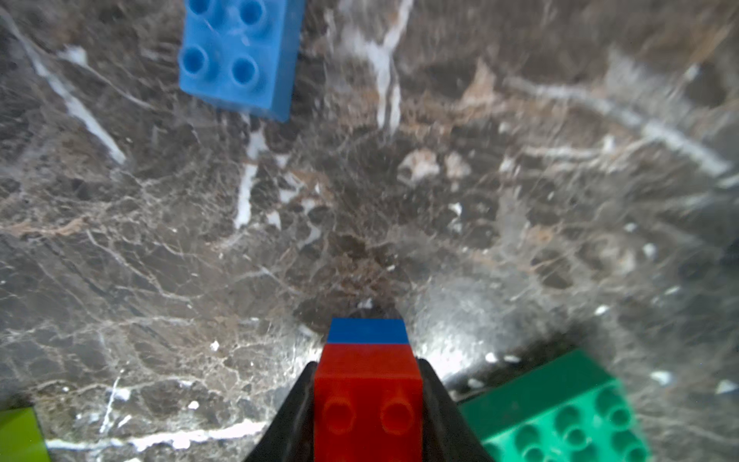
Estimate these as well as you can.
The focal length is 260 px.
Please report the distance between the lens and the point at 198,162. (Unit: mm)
I'd say 108 millimetres.
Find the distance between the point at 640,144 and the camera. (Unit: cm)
That's 10.2 centimetres.
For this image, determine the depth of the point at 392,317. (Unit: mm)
114 millimetres or so.
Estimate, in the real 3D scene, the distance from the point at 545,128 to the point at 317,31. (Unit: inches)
They're about 3.8 inches apart.
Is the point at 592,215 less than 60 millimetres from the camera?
no
